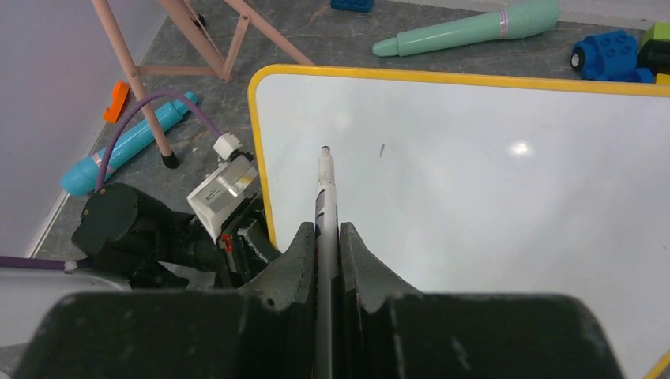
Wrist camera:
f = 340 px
closer to camera (point (175, 242) vs point (142, 130)) - Point (175, 242)
point (193, 80) observed depth - 0.564 meters
farther from camera (point (189, 84) vs point (99, 198)) - Point (189, 84)
point (150, 268) distance from viewpoint - 0.321 meters
camera range to point (351, 264) - 0.094 meters
